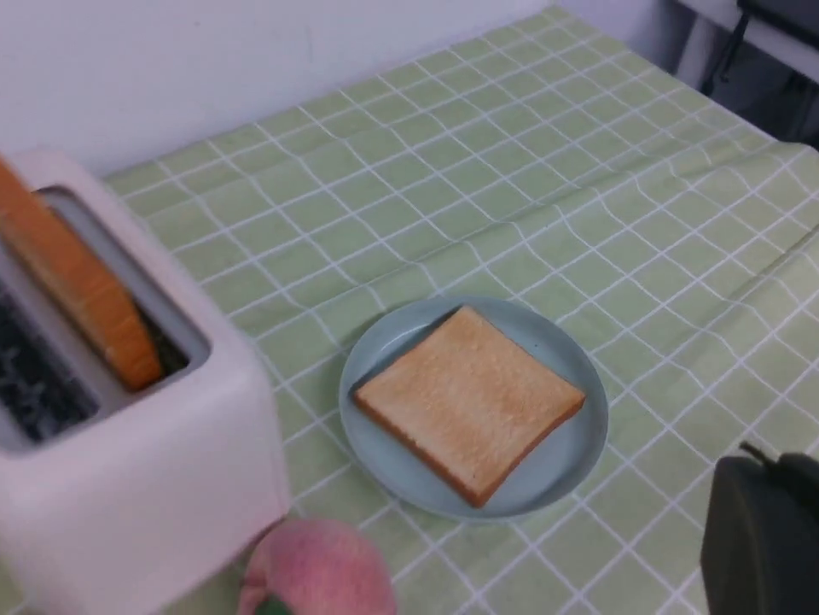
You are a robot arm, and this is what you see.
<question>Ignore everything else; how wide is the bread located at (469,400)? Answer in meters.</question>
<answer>0.109</answer>
